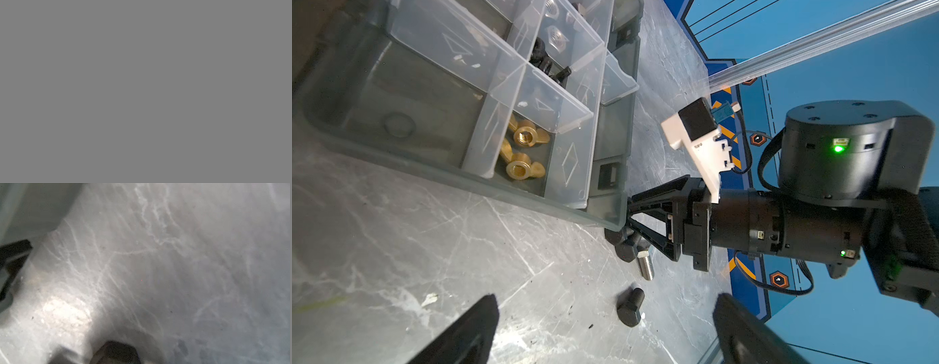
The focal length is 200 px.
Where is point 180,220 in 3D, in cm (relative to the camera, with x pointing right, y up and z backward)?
(1.4, 2.1, -8.5)

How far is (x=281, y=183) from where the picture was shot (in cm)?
8.1

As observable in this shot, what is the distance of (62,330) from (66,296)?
0.059ft

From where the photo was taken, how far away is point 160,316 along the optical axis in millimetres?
96

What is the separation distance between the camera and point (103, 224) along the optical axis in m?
0.085

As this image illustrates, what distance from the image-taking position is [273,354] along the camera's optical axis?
0.099m

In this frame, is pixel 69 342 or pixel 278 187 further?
pixel 69 342

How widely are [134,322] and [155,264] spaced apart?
28 mm

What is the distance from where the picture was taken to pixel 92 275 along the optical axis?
9.2 centimetres

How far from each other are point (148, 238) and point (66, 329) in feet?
0.192

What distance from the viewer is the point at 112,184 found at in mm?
81

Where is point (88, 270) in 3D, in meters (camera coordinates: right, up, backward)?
(-0.026, 0.002, -0.091)

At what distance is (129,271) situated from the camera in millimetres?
91

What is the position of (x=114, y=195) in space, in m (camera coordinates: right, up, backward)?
(-0.013, 0.031, -0.082)

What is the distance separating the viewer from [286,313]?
9.4 centimetres

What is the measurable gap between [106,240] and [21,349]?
0.073 m

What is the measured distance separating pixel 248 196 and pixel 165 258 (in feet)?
0.126

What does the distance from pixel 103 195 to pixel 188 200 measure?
0.034m

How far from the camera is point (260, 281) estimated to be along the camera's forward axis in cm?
9.1
